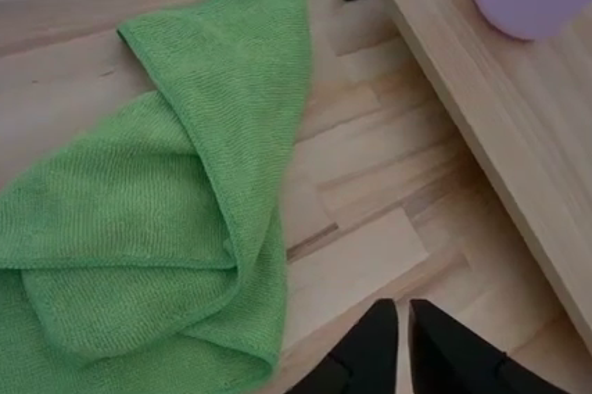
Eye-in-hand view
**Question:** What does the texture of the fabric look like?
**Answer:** The fabric has a fine, ribbed texture like a microfiber towel.

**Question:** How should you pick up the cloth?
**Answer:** Pinch a raised fold or an edge of the cloth between your fingers and lift it gently.

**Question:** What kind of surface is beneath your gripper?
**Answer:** It is a light wooden surface made of joined strips with varying grain.

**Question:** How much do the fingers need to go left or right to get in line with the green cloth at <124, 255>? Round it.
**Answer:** left: 13 centimetres

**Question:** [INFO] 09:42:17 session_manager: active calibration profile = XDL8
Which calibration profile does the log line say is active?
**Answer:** The active calibration profile is XDL8.

